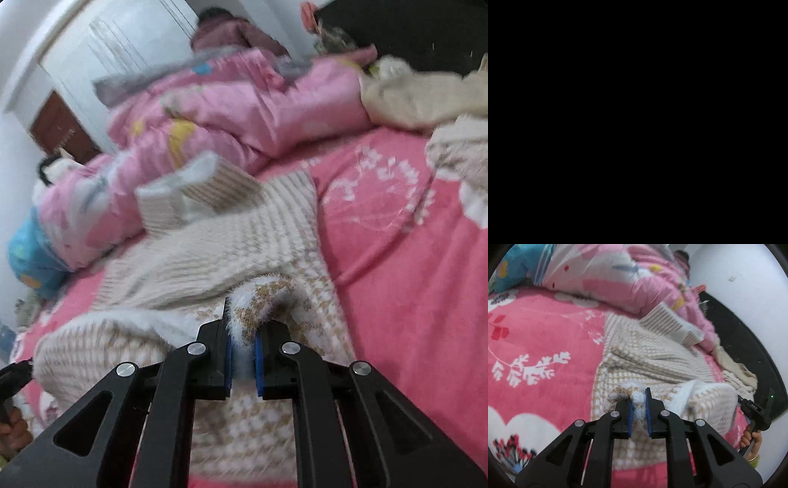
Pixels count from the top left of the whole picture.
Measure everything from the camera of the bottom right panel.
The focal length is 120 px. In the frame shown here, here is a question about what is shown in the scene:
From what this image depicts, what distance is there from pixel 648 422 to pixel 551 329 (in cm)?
27.7

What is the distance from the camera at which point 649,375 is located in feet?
0.83

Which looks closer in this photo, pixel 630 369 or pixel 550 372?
pixel 550 372

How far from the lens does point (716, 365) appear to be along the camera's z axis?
60.7 cm

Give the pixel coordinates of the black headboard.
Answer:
[741,328]

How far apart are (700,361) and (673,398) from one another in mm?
379

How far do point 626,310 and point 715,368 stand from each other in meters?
0.57

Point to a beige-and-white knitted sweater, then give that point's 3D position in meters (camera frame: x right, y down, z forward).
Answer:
(647, 360), at (0.020, -0.007, 0.257)

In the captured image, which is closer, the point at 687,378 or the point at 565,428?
the point at 565,428

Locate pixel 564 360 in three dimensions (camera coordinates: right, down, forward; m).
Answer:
(-0.140, -0.006, 0.184)

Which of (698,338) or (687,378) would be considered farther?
(698,338)

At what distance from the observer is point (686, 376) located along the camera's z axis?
0.944 feet

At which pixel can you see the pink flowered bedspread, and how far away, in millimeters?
(544,338), 182 millimeters

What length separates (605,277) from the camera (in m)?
0.29

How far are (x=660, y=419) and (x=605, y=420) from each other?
38mm

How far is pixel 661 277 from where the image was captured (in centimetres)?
42.0

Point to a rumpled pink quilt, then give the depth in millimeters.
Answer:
(638, 282), 332 millimeters

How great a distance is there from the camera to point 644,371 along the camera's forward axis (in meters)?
0.25

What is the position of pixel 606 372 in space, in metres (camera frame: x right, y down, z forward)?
(-0.057, 0.017, 0.204)

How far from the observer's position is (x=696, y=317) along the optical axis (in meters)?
0.49

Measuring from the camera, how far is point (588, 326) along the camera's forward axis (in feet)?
0.91
